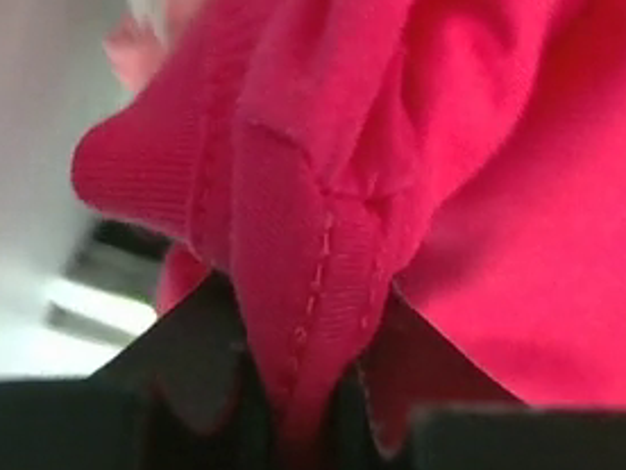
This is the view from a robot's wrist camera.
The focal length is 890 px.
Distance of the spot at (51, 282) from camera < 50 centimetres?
yes
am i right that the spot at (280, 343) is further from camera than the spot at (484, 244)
no
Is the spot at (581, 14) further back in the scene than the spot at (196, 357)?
yes
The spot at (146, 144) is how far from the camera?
11.4 centimetres
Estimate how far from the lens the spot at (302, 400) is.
8.3 centimetres
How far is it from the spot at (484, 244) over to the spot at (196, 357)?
6.4 centimetres
